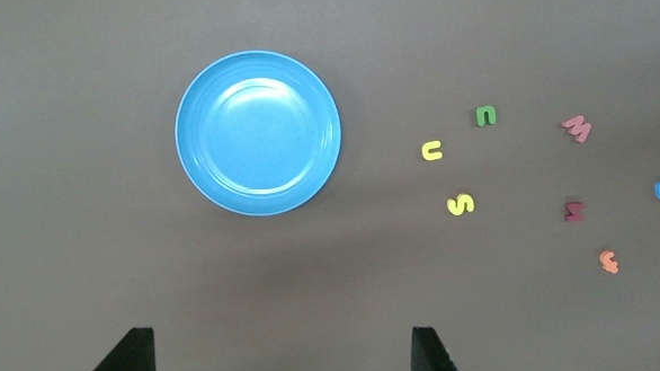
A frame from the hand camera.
Is the gripper going to be short of the blue plate near <257, 132> even after moving 600 mm in the direction it points?
Answer: No
Lateral offset, tool tip to the blue plate near <257, 132>? No need to be exact.
Answer: Left 58 mm
To get the blue plate near <257, 132> straight ahead of the gripper, up or down in its camera view?
Answer: Up
